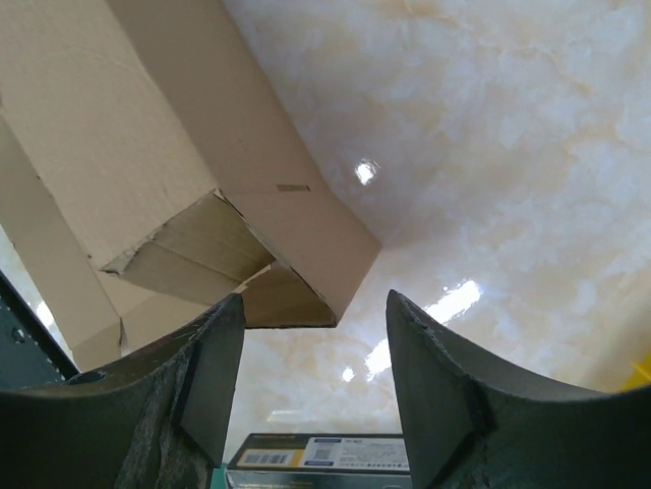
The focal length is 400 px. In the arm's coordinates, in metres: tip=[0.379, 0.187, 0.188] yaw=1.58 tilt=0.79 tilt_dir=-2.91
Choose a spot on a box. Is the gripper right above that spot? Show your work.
Box: pixel (288, 460)
Spot straight below the gripper: (320, 296)
Offset right in the image ≈ -0.056 m
Offset up in the image ≈ -0.168 m
Image right, in the arm's axes = (cos(yaw), sin(yaw)) = (cos(1.58), sin(1.58)) = (-0.009, 1.000)
Image up, in the arm's axes = (-sin(yaw), cos(yaw)) = (-1.000, -0.009)
Move = offset right × image right + offset up × image up = -0.056 × (-0.009, 1.000) + (-0.168) × (-1.000, -0.009) = (0.169, -0.054) m
Goal = tip + move = (0.379, 0.187) + (0.169, -0.054) = (0.548, 0.133) m
Length of the move = √(0.169² + (-0.054)²) = 0.177 m
Lined up (within 0.02 m)? 0.177 ≥ 0.02, so no
